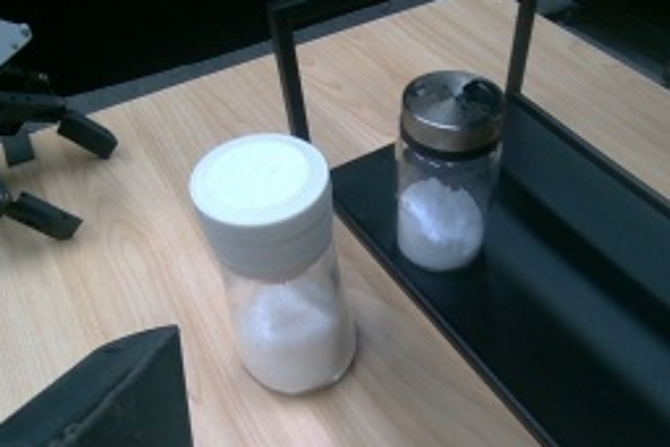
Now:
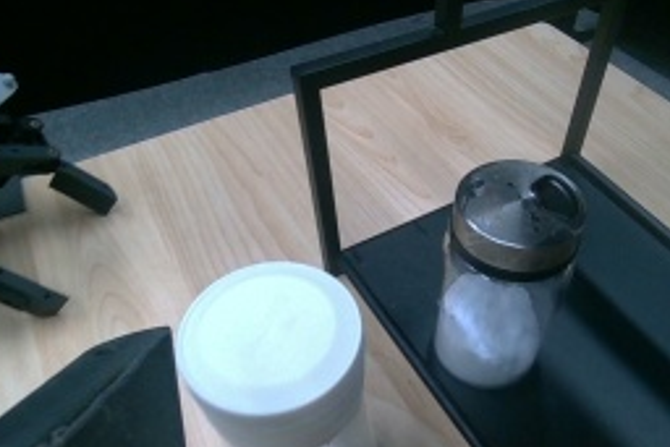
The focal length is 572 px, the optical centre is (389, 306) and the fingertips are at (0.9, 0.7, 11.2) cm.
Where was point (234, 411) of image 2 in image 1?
[231, 223]
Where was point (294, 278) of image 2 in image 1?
[276, 142]
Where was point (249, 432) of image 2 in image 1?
[243, 246]
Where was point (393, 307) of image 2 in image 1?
[362, 215]
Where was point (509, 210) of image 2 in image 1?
[444, 104]
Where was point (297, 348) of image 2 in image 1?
[278, 184]
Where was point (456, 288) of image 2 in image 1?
[411, 187]
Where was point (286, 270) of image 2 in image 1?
[270, 138]
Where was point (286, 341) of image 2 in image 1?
[271, 179]
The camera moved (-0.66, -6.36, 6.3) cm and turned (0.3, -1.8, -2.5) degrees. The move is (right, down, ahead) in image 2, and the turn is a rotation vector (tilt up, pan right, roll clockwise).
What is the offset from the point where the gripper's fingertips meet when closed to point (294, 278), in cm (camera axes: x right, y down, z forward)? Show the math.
Same point in image 1: (276, 142)
Lens distortion: small
With the camera's turn undone = (276, 142) rotated by (-0.3, 1.8, 2.5) degrees = (302, 142)
Parallax in y = 142 − 278 = -136 px
Pixels from centre = 142 − 306 = -164 px
Depth = (focal length × move down − pixels from centre × move ahead) / parallax = (572 × (-6.36) − (-164) × 6.3) / (-136) = (-3637.92 − (-1033.2)) / (-136) = -2604.72 / (-136) = 19.2 cm
Right of the camera = (x − centre x) × depth / focal length = (294 − 389) × 19.2 / 572 = -3.2 cm
Down from the camera = (y − centre y) × depth / focal length = (278 − 306) × 19.2 / 572 = -0.9 cm
From the fingertips = (right, down, depth) − fingertips = (-3.2, -0.9, 19.2) − (0.9, 0.7, 11.2) = (-4.1, -1.6, 8.0) cm
Would closing now pinch that exact spot? no
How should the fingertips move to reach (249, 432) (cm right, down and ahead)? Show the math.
Same point in image 1: (243, 246)
Lens distortion: small
With the camera's turn undone = (243, 246) rotated by (-0.3, 1.8, 2.5) degrees = (265, 244)
Parallax in y = 244 − 432 = -188 px
Pixels from centre = 244 − 306 = -62 px
Depth = (focal length × move down − pixels from centre × move ahead) / parallax = (572 × (-6.36) − (-62) × 6.3) / (-188) = (-3637.92 − (-390.6)) / (-188) = -3247.32 / (-188) = 17.3 cm
Right of the camera = (x − centre x) × depth / focal length = (249 − 389) × 17.3 / 572 = -4.2 cm
Down from the camera = (y − centre y) × depth / focal length = (432 − 306) × 17.3 / 572 = 3.8 cm
From the fingertips = (right, down, depth) − fingertips = (-4.2, 3.8, 17.3) − (0.9, 0.7, 11.2) = (-5.1, 3.1, 6.1) cm
Would closing now pinch that exact spot? no
